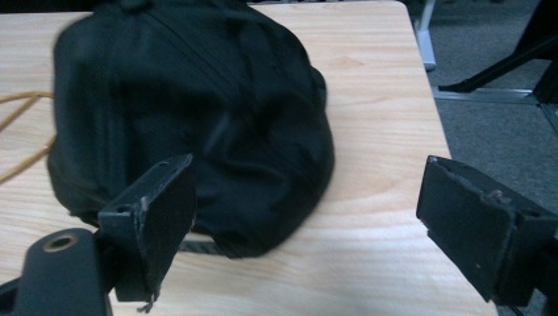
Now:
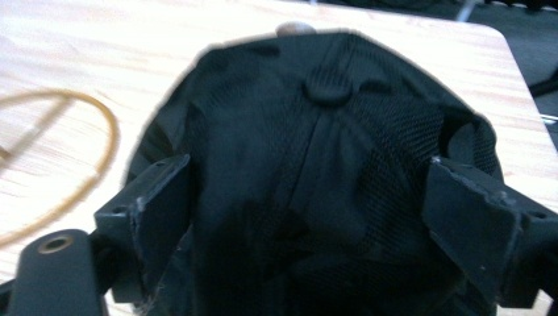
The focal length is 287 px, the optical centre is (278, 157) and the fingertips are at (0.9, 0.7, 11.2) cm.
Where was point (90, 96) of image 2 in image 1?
[51, 93]
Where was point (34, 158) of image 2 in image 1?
[6, 139]
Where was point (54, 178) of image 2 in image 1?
[19, 149]
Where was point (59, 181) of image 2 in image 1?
[23, 151]
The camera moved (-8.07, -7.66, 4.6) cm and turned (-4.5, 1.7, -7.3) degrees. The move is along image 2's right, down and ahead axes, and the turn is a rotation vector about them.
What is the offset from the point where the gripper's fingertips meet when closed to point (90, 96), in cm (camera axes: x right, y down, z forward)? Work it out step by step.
Same point in image 1: (51, 93)
Lens distortion: small
Without the rotation = (51, 93) rotated by (4.5, -1.7, 7.3) degrees = (43, 36)
Parallax in y = 36 - 96 = -60 px
Pixels from centre = 36 - 157 = -121 px
Depth = (focal length * move down - pixels from centre * move ahead) / parallax = (287 * (-7.66) - (-121) * 4.6) / (-60) = (-2198.42 - (-556.6)) / (-60) = -1641.82 / (-60) = 27.4 cm
Right of the camera ≈ -18.2 cm
Down from the camera ≈ -5.9 cm
From the fingertips = (right, down, depth) - fingertips = (-18.2, -5.9, 27.4) - (0.9, 0.7, 11.2) = (-19.1, -6.6, 16.2) cm
Between the fingers? no
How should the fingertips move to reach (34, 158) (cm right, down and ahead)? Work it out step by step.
Same point in image 1: (6, 139)
Lens distortion: small
Without the rotation = (6, 139) rotated by (4.5, -1.7, 7.3) degrees = (-8, 79)
Parallax in y = 79 - 158 = -79 px
Pixels from centre = 79 - 157 = -78 px
Depth = (focal length * move down - pixels from centre * move ahead) / parallax = (287 * (-7.66) - (-78) * 4.6) / (-79) = (-2198.42 - (-358.8)) / (-79) = -1839.62 / (-79) = 23.3 cm
Right of the camera ≈ -20.0 cm
Down from the camera ≈ 0.1 cm
From the fingertips = (right, down, depth) - fingertips = (-20.0, 0.1, 23.3) - (0.9, 0.7, 11.2) = (-20.9, -0.6, 12.1) cm
Between the fingers? no
